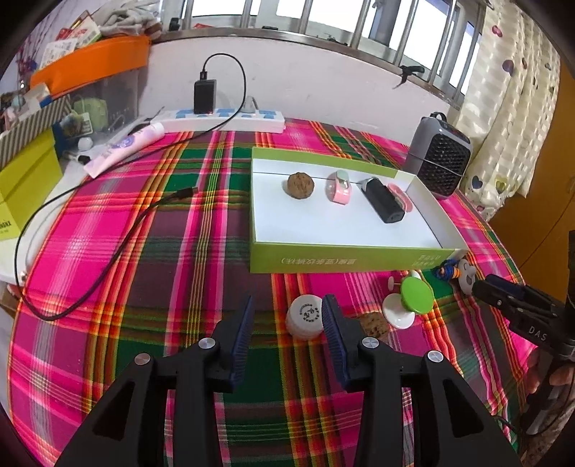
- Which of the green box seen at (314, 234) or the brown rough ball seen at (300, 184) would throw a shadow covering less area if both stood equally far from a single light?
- The brown rough ball.
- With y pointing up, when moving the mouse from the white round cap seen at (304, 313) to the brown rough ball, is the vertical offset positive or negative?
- Positive.
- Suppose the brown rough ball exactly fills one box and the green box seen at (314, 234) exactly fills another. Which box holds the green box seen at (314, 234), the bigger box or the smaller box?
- The bigger box.
